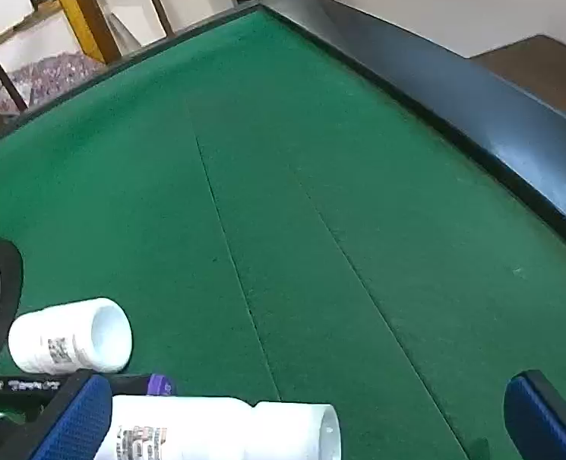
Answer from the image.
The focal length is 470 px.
[request] What's the range from the camera to the spot at pixel (177, 328)?
[reply] Somewhere near 207 mm.
[request] What's the camera's distance to the spot at pixel (267, 344)?
[reply] Somewhere near 186 mm.
[request] Can you tell how much farther the camera is from the spot at pixel (229, 74) than from the spot at pixel (20, 311)?
[reply] About 166 mm.
